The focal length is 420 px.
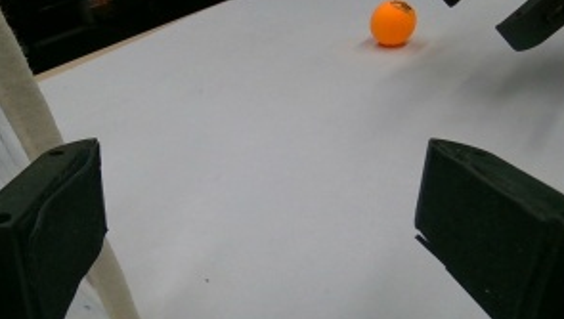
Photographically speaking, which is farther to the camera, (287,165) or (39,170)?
(287,165)

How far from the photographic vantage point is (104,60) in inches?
17.95

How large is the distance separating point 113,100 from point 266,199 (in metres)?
0.207

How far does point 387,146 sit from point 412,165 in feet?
0.078

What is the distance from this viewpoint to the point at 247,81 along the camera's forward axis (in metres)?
0.369

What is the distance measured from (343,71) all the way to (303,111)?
8.0 centimetres

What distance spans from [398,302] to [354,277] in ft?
0.065

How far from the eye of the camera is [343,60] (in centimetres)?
39.2

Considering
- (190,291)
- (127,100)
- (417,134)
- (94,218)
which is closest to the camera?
(94,218)

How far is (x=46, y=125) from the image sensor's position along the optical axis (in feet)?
0.369

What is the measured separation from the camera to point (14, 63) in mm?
102

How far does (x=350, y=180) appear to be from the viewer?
23.9 centimetres

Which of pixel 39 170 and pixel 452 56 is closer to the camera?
pixel 39 170

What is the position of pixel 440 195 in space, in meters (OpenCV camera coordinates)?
(0.034, 0.008, 0.094)

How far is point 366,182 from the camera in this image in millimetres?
237

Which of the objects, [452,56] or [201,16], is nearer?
[452,56]

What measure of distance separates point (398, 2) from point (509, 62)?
0.104 meters

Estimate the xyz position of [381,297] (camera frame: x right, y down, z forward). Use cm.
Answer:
(4.0, 5.6, 17.3)

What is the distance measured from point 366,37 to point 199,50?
0.178 m

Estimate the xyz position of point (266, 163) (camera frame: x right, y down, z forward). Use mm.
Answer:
(-10, 2, 259)

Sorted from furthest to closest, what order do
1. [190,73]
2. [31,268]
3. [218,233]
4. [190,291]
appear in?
[190,73], [218,233], [190,291], [31,268]

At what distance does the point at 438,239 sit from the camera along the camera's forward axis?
9.6 cm

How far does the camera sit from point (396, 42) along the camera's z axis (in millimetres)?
398
